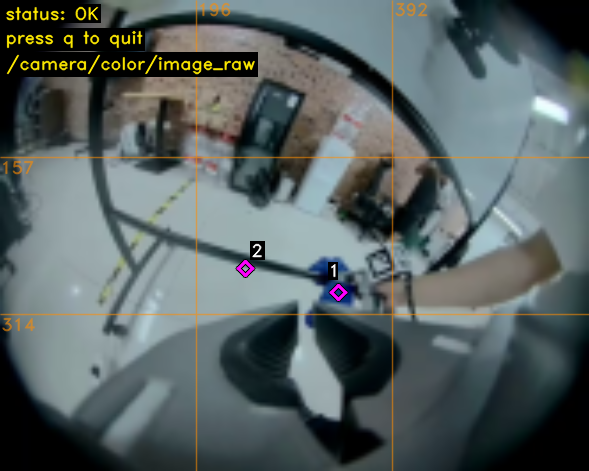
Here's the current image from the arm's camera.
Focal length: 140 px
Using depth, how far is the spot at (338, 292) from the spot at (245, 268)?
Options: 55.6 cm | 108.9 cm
55.6 cm
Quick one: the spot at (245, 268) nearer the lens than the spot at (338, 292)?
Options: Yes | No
No
